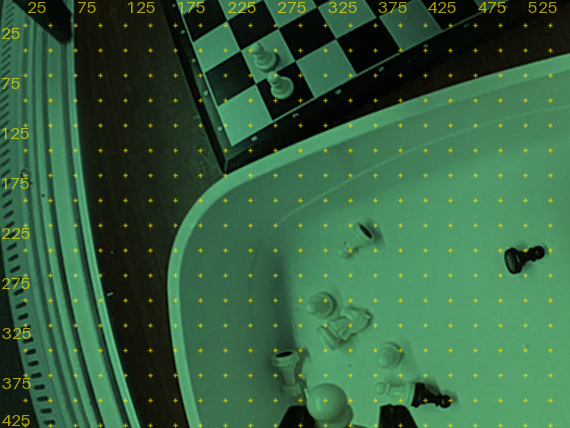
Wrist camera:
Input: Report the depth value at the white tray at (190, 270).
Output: 23.1 cm.
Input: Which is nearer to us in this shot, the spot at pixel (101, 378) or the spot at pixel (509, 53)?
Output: The spot at pixel (509, 53).
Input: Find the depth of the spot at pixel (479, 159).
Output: 25.0 cm.
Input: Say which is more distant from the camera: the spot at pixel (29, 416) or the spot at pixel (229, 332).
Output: The spot at pixel (29, 416).
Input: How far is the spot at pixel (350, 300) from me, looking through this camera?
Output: 27.1 cm.
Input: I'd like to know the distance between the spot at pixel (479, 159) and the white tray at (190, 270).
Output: 17.9 cm.
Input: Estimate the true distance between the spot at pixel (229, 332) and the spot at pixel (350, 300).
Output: 7.7 cm.
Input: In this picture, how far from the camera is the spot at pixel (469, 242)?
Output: 25.1 cm.
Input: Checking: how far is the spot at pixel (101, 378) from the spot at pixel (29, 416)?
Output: 11.6 cm.
